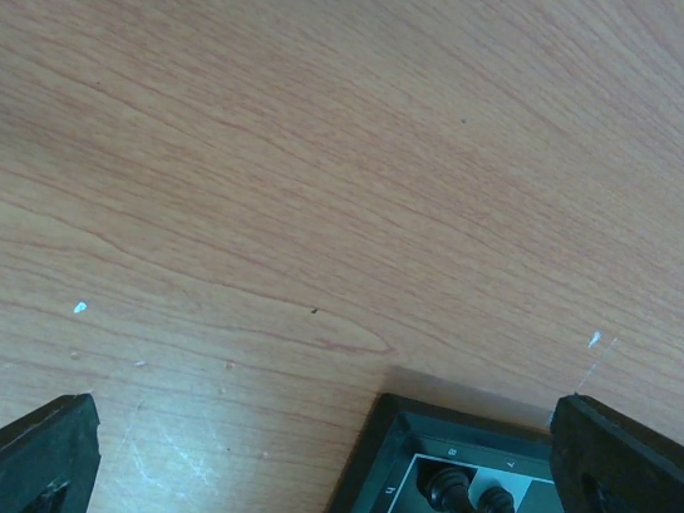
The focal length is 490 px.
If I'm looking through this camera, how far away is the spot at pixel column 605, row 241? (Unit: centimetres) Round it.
Somewhere near 22 cm.
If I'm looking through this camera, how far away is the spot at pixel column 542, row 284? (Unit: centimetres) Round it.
Somewhere near 21 cm.
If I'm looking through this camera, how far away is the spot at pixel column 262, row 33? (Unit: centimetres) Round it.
Somewhere near 14 cm.
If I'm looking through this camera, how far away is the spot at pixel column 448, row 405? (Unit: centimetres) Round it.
Somewhere near 21 cm.
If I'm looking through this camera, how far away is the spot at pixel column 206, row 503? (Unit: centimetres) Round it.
Somewhere near 18 cm.
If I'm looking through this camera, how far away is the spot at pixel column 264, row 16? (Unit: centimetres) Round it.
Somewhere near 14 cm.
